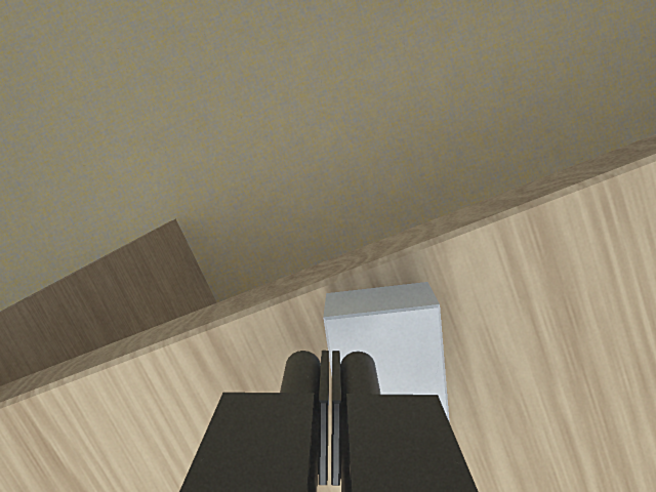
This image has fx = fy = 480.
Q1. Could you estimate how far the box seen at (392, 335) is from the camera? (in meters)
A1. Approximately 0.154m

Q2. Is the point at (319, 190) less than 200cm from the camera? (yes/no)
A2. Yes

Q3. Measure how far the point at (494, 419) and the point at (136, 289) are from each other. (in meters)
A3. Approximately 0.685m

